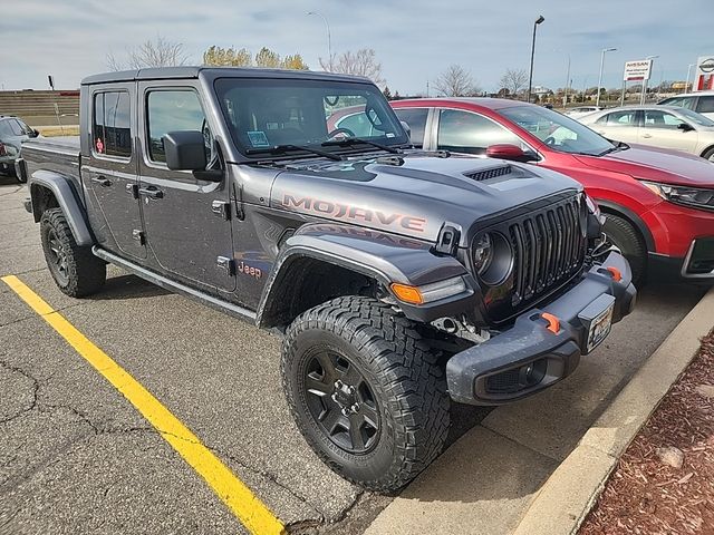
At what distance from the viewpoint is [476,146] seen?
17.2ft

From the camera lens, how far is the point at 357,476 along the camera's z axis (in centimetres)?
239

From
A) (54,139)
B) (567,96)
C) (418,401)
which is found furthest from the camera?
(567,96)

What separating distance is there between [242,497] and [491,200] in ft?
5.82

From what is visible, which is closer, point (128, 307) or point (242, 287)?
point (242, 287)

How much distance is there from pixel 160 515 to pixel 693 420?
8.71 feet

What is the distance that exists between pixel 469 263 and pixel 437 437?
2.43ft

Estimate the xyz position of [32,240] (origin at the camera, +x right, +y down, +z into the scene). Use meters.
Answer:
(-4.57, -0.39, 7.39)

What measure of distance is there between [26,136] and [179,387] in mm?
12192

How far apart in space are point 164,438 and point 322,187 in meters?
1.60

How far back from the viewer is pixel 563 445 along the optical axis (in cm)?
274

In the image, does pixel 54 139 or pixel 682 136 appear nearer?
pixel 54 139

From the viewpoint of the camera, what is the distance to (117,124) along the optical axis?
3.85m

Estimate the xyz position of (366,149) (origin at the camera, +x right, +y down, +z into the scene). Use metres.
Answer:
(0.06, -0.78, 3.48)

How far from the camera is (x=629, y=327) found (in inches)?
162

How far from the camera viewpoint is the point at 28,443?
2799 mm

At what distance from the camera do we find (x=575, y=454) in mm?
2414

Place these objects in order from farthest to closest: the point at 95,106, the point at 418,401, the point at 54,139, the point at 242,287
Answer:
the point at 54,139 → the point at 95,106 → the point at 242,287 → the point at 418,401

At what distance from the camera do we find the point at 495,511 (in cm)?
229

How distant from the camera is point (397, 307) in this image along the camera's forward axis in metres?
2.33

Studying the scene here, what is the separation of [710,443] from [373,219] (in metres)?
1.97

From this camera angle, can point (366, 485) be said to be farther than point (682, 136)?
No

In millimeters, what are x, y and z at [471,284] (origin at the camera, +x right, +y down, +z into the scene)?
(469, 71, 2152)
